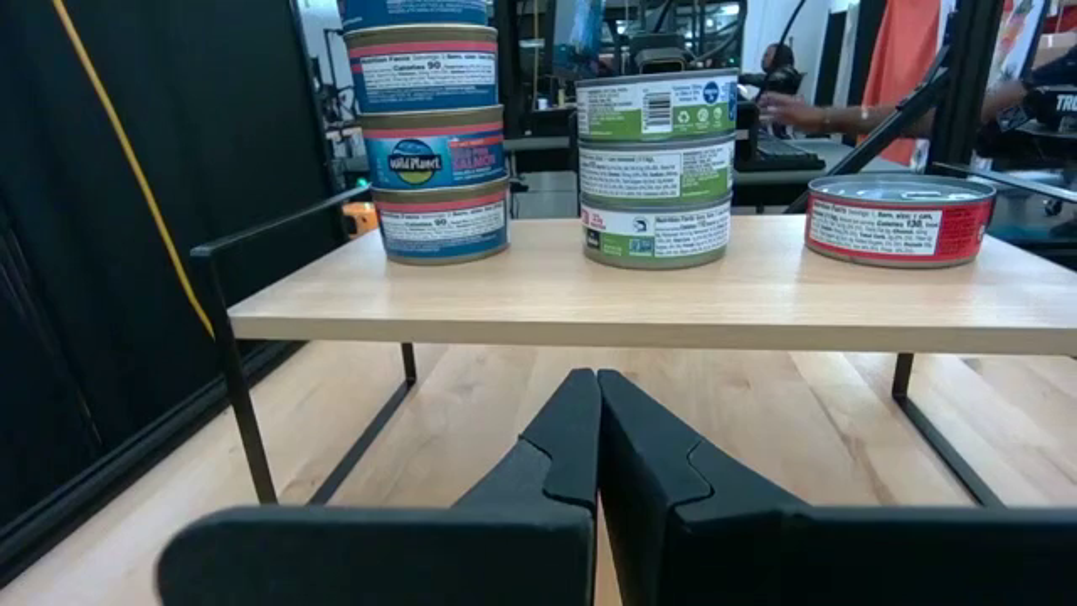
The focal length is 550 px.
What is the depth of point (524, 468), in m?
0.067
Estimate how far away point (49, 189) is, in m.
1.383
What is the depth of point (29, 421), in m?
1.335
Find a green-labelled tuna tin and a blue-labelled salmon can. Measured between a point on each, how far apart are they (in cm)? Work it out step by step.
Green-labelled tuna tin: at (652, 106), depth ~ 26.6 cm
Blue-labelled salmon can: at (435, 150), depth ~ 30.5 cm
Gap across the image ~ 11.4 cm
Depth gap = 30.5 - 26.6 = 3.9 cm
Straight-line distance = sqrt(gap across the image**2 + depth gap**2) = sqrt(11.4**2 + 3.9**2) = 12.0 cm
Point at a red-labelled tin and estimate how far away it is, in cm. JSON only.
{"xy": [887, 219], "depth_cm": 27.4}
